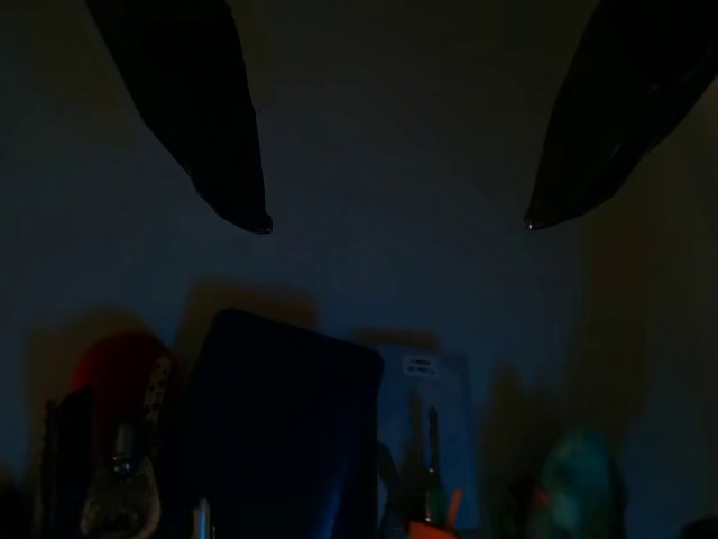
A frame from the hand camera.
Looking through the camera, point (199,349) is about 17.8 cm away.
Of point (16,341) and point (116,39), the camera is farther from point (16,341).
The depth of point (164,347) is 16.6 cm.
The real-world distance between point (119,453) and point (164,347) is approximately 4.1 cm.
